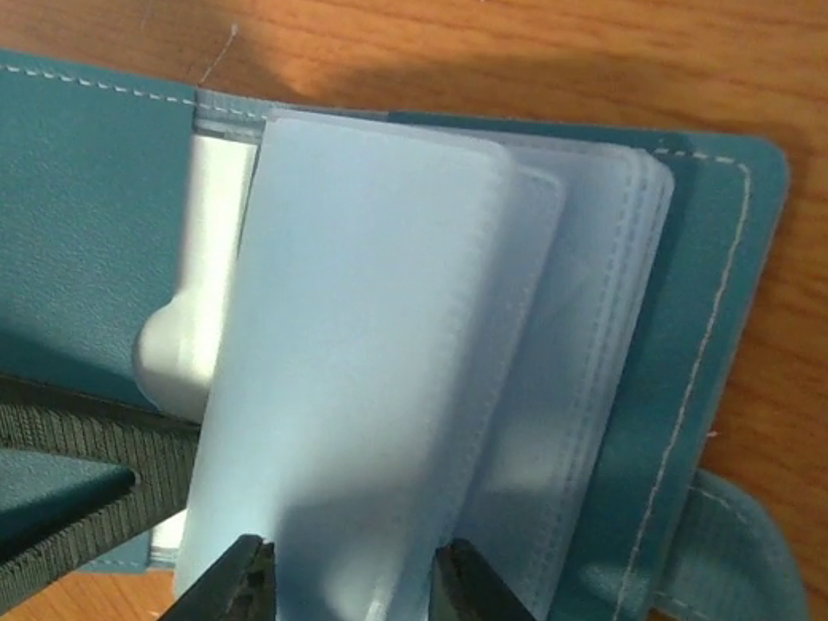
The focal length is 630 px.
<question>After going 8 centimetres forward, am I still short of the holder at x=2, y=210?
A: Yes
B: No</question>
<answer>B: No</answer>
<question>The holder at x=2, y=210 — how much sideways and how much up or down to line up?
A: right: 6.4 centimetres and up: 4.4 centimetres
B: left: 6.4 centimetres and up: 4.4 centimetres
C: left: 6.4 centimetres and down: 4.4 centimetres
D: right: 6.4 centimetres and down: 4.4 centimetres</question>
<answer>B: left: 6.4 centimetres and up: 4.4 centimetres</answer>
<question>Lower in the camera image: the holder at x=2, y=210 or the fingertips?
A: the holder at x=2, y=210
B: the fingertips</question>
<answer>B: the fingertips</answer>
